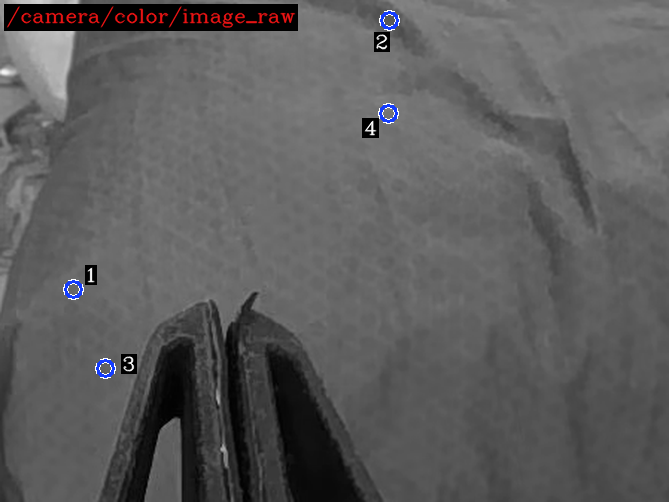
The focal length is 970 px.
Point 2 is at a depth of 46.0 cm.
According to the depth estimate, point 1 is 37.4 cm from the camera.
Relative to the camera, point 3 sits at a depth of 37.0 cm.
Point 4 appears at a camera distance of 41.8 cm.
